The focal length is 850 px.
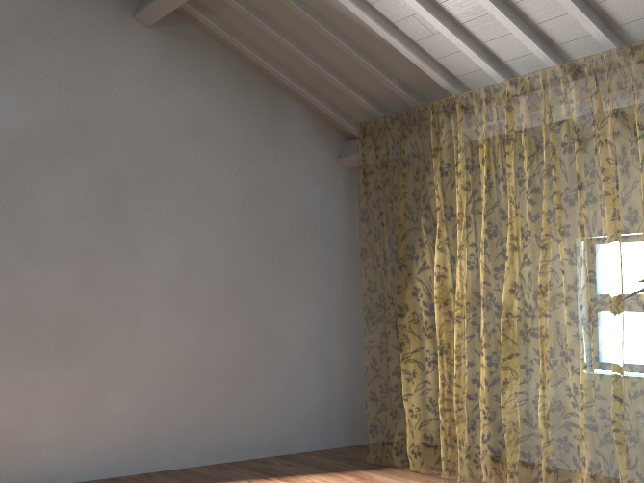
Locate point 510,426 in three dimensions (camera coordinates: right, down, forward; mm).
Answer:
(4788, 4701, 21558)

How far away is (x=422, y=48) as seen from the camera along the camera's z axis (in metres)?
5.64

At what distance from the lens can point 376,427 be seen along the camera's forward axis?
16.9 meters

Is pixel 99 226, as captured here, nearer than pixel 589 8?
No

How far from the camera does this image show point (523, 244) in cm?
1387

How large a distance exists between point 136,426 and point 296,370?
1.37m

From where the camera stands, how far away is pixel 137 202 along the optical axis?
20.1 feet

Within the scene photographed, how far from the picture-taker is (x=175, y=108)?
6.33m

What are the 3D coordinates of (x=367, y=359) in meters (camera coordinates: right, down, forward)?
(0.91, 2.37, 17.14)

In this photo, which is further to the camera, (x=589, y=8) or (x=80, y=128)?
(x=80, y=128)

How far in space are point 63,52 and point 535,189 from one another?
10157 millimetres

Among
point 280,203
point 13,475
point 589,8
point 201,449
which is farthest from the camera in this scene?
point 280,203

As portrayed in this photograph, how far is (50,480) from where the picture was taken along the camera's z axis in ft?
18.5

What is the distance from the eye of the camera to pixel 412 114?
653 inches

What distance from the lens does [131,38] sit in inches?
243

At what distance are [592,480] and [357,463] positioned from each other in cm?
760

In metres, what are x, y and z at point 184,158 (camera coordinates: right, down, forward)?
(-1.02, -0.62, 6.35)

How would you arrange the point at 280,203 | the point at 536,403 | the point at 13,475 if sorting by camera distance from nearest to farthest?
1. the point at 13,475
2. the point at 280,203
3. the point at 536,403

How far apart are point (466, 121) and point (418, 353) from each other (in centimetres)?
453

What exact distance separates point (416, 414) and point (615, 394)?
6.62m

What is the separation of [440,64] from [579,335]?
883 cm

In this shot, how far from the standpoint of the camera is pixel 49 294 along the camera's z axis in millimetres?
5726
